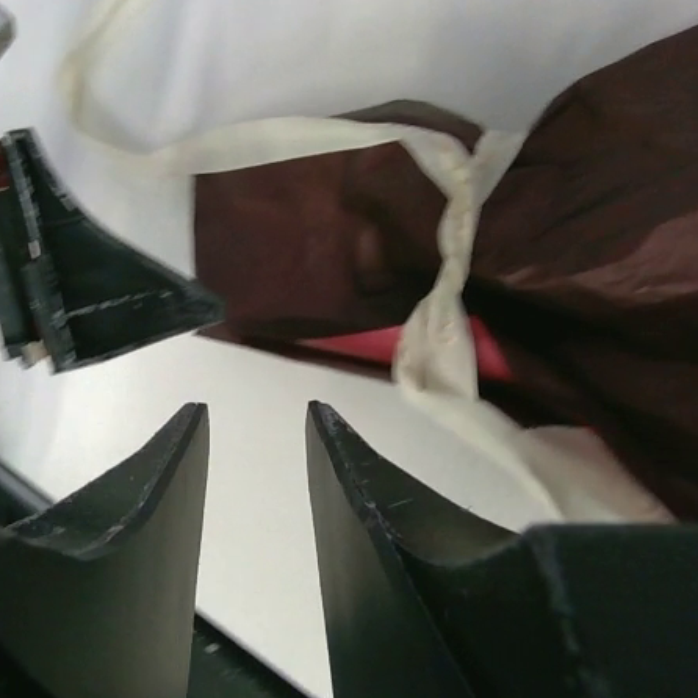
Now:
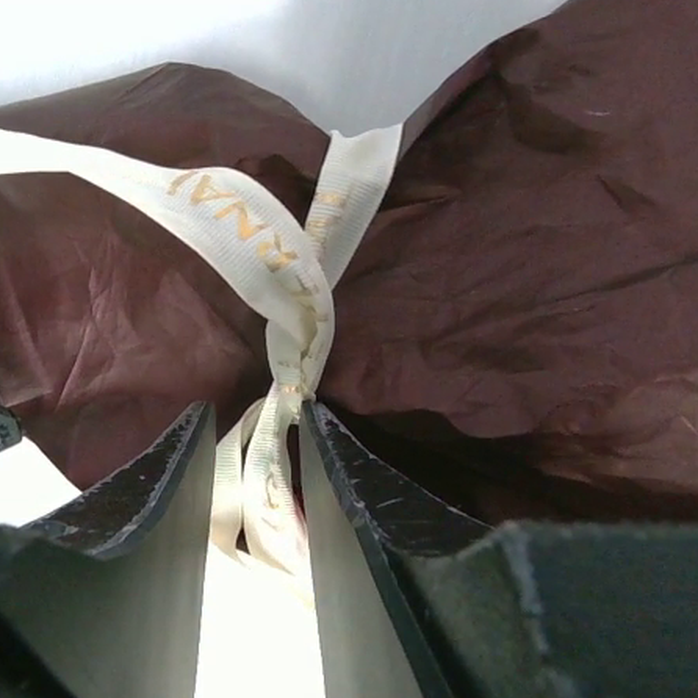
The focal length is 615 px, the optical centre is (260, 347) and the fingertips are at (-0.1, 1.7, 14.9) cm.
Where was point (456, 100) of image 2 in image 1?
[557, 111]
